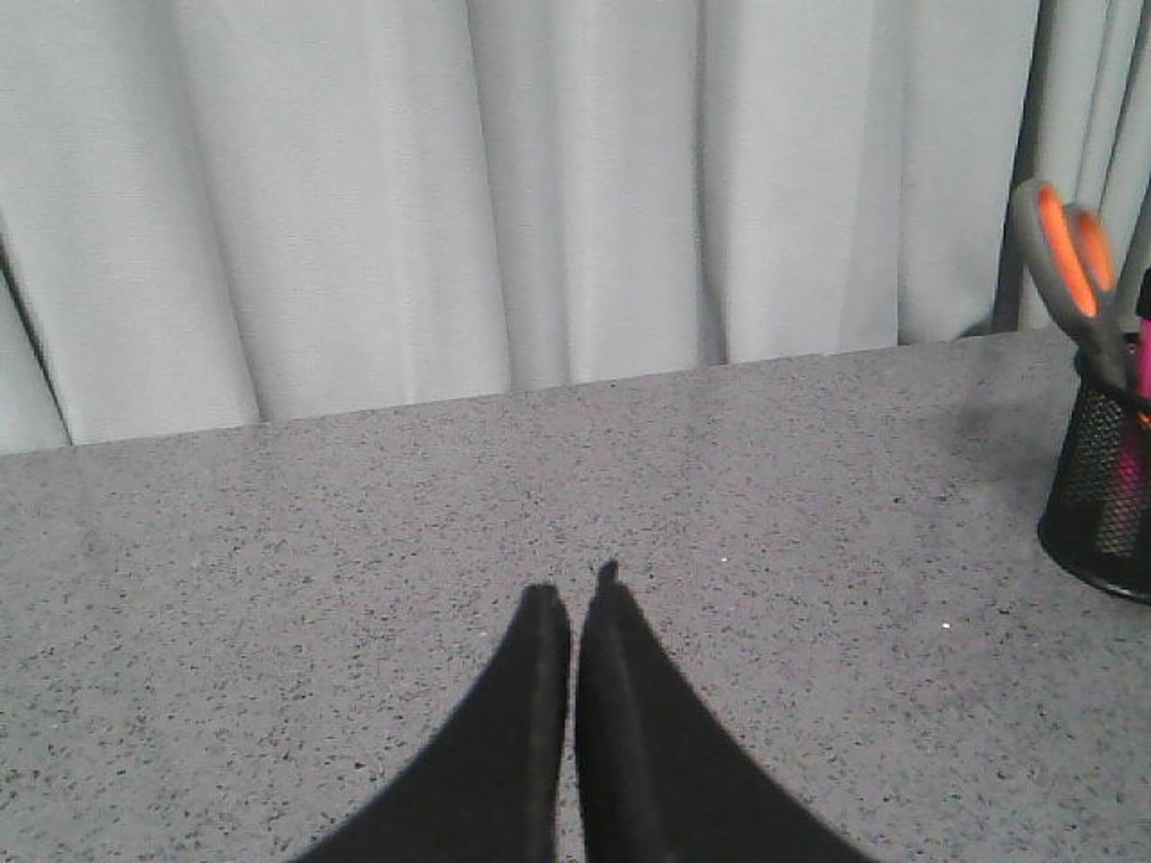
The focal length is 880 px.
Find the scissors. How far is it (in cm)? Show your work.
Position in the image: (1065, 243)
Edges: (1042, 182), (1117, 385)
Size in pixels = √((1117 − 1042)² + (385 − 182)²) = 216 px
Actual size ≈ 9.4 cm
Distance from the camera = focal length × actual size / size in pixels = 880 × 9.4 / 216 = 38.3 cm
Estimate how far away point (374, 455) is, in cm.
51.2
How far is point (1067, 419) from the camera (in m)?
0.542
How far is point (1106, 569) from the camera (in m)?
0.401
